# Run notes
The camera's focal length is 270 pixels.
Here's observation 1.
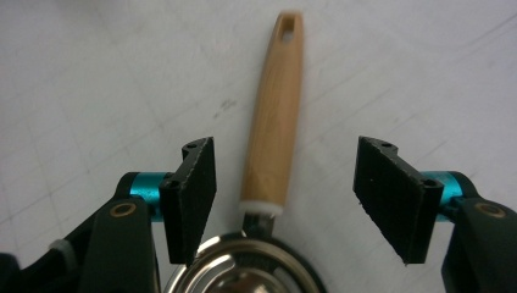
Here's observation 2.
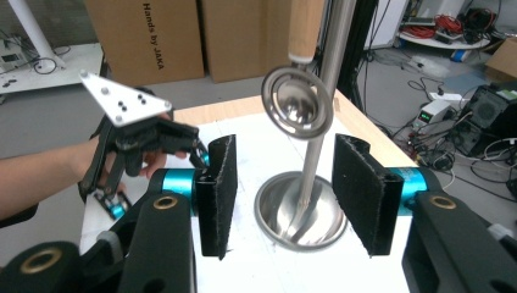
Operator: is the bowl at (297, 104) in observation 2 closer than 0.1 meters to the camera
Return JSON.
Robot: {"estimate": false}
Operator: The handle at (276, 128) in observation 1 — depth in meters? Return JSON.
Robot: {"estimate_m": 0.129}
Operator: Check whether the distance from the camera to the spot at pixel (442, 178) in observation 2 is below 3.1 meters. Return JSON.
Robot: {"estimate": true}
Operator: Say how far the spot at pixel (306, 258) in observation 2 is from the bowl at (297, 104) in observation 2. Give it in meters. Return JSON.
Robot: {"estimate_m": 0.229}
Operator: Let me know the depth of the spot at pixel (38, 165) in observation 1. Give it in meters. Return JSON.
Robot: {"estimate_m": 0.151}
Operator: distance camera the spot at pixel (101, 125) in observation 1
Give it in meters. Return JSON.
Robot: {"estimate_m": 0.156}
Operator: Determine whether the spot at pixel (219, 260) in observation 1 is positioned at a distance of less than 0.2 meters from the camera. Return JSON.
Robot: {"estimate": true}
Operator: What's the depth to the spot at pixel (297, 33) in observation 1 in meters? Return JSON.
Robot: {"estimate_m": 0.156}
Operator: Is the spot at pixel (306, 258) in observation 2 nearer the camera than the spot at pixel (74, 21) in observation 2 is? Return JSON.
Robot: {"estimate": true}
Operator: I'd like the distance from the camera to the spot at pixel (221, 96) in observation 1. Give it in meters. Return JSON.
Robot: {"estimate_m": 0.155}
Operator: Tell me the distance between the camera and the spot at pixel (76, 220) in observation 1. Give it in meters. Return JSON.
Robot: {"estimate_m": 0.137}
